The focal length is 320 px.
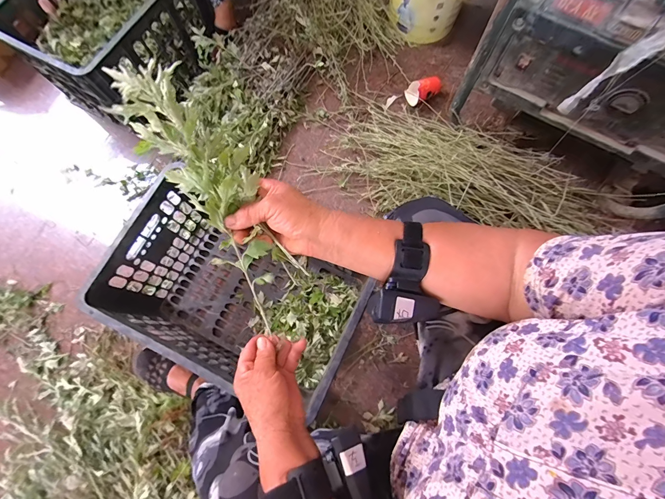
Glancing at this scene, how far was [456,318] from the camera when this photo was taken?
384 mm

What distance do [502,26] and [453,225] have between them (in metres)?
0.577

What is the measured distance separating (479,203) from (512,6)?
0.408 m

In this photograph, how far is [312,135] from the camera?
1012mm

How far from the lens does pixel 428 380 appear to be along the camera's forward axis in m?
0.399

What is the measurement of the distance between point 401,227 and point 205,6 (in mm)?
1084

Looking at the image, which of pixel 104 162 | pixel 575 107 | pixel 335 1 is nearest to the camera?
pixel 575 107

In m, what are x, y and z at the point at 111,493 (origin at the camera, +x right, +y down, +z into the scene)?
(-0.440, 0.485, 0.630)

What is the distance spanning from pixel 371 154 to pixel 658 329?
802 mm

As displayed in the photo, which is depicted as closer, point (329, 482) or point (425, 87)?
point (329, 482)

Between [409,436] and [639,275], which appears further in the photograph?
[409,436]

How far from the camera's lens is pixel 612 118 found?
2.203 feet

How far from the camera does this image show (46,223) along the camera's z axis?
0.953 meters

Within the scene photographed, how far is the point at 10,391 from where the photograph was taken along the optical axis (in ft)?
2.656

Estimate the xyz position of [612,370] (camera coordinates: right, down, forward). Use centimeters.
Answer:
(17.1, 7.3, 19.3)

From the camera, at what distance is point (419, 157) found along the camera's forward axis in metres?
0.846

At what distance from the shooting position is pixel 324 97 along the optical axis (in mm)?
1055

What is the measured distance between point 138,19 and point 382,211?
2.744 feet

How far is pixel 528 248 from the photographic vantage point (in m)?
0.309

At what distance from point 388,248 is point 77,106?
130.2 centimetres

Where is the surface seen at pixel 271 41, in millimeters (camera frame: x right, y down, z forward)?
(-199, -684, 1039)

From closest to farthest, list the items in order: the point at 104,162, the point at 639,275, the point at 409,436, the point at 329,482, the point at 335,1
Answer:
the point at 639,275
the point at 329,482
the point at 409,436
the point at 104,162
the point at 335,1
